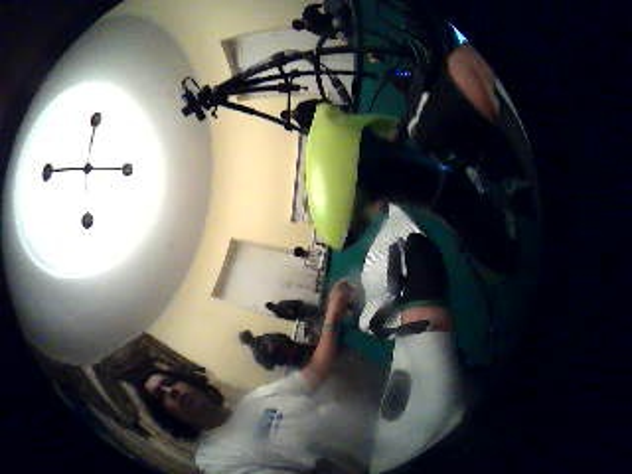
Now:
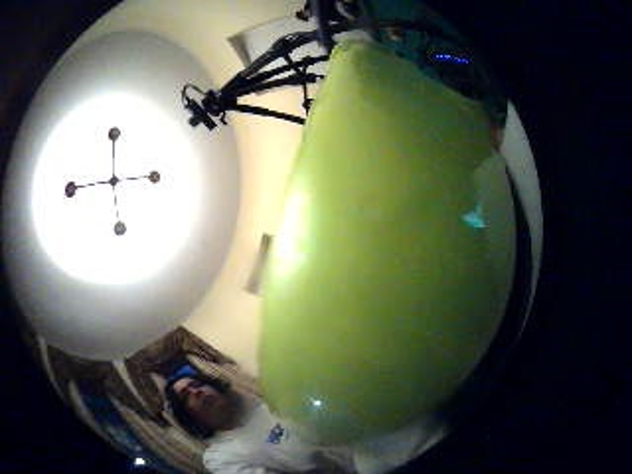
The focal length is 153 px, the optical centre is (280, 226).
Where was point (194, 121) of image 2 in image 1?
[187, 110]
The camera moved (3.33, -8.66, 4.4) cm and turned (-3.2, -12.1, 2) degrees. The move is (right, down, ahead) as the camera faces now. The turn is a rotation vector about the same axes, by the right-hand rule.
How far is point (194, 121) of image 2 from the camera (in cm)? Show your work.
Same point in image 1: (187, 110)
Lens distortion: too large to triangulate
Estimated depth: about 42.7 cm
